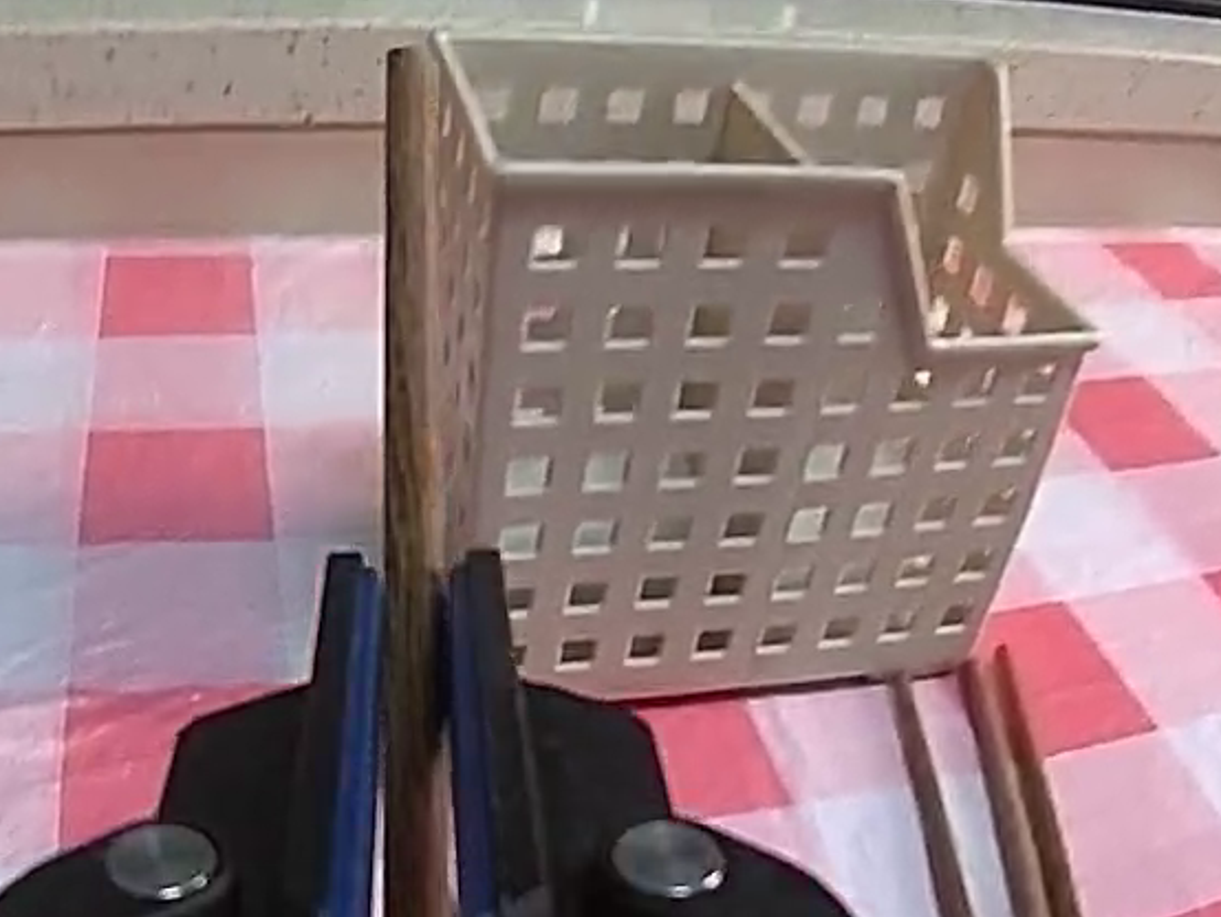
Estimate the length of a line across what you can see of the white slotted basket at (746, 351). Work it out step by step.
Real span ~ 15.7 cm
Edge pixels: (759, 54), (759, 688)
Apparent span = 688 - 54 = 634 px
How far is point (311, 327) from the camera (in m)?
0.482
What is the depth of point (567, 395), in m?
0.271
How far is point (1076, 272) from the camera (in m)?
0.555
